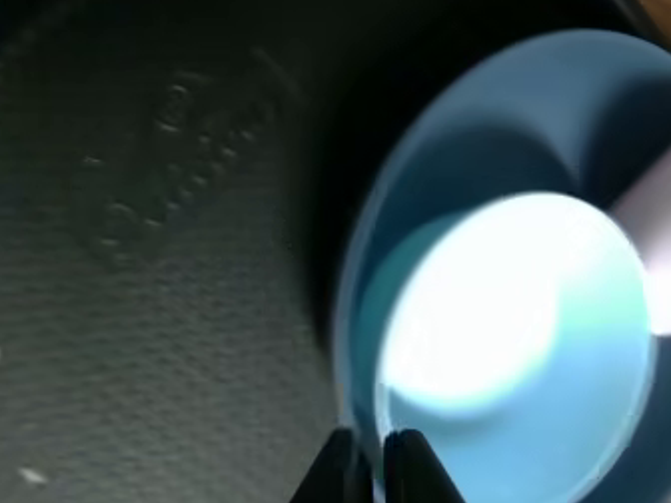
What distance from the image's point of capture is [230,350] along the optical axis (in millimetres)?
229

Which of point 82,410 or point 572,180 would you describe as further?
point 572,180

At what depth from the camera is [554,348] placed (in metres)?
0.27

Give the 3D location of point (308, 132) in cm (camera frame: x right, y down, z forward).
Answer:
(-0.9, -4.2, 22.8)

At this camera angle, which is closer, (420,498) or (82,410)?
(420,498)

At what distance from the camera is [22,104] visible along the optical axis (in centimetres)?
19.3

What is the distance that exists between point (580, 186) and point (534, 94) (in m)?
0.05

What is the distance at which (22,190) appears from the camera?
0.646ft

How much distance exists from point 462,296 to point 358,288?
5.6 cm

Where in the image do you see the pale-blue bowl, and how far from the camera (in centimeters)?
(514,342), 26.3 centimeters

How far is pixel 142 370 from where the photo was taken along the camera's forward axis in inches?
8.62

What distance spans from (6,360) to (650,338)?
0.22 meters

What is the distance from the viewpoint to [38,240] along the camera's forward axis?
201 millimetres

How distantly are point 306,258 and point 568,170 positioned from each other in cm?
12.2

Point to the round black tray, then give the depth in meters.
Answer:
(36,232), 0.201 meters

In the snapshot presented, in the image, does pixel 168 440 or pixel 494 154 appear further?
pixel 494 154

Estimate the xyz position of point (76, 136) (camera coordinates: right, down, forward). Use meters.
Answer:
(-0.078, -0.035, 0.200)

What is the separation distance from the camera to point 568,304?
257 millimetres

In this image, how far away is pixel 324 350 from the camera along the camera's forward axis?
9.61 inches
